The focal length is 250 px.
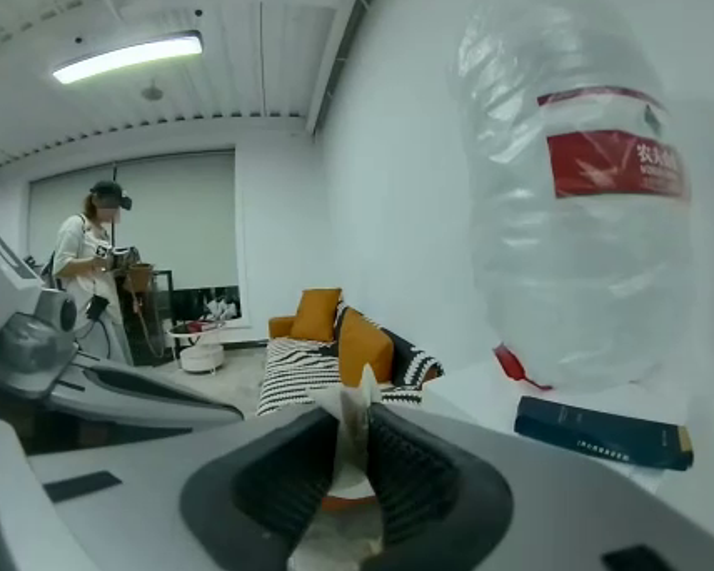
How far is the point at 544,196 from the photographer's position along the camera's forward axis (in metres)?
0.183

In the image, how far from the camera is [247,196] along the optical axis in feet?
8.939

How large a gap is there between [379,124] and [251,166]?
2101 millimetres

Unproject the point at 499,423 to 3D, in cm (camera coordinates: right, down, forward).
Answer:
(14.4, 14.1, 21.9)

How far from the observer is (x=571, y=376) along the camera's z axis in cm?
18.6

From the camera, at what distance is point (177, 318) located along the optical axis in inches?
108.58

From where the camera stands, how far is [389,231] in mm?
1214

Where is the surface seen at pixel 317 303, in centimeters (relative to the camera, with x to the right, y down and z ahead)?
(-33.7, 15.2, 215.1)

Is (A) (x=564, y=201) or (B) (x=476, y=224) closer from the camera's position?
(A) (x=564, y=201)

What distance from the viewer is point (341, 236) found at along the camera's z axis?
2.158m

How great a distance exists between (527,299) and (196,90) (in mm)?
3189

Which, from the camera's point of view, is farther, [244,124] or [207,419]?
[244,124]

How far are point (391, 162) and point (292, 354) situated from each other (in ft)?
4.377

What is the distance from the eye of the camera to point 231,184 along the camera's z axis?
2.802m

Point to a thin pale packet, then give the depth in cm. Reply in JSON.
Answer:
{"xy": [356, 414], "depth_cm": 10.3}

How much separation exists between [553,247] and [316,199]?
294.3 centimetres

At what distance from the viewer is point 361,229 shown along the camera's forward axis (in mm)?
1620

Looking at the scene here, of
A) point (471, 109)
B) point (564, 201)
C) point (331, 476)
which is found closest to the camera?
point (331, 476)
